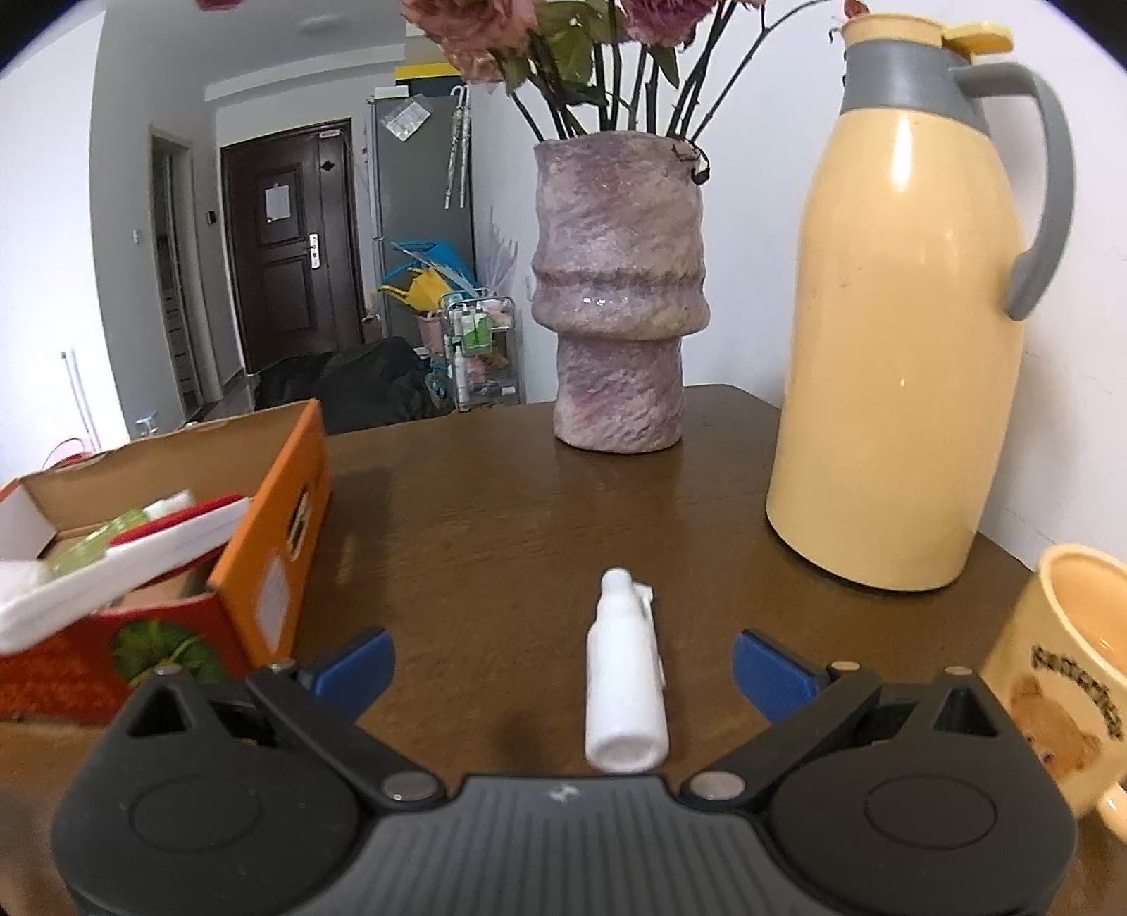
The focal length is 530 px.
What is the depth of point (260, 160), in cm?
309.5
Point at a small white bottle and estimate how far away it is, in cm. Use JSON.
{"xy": [625, 695], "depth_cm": 17.4}
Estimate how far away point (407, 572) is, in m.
0.281
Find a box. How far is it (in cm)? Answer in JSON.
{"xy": [275, 564], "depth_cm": 21.5}
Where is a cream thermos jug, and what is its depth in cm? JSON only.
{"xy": [909, 339], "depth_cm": 19.4}
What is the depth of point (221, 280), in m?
3.343
